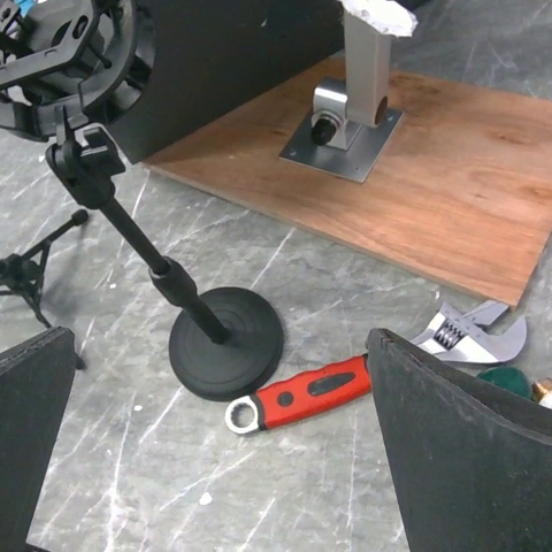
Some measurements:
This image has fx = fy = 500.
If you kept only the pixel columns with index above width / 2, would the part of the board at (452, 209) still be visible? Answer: Yes
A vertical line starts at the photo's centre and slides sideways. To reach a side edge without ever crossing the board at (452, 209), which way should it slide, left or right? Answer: Left
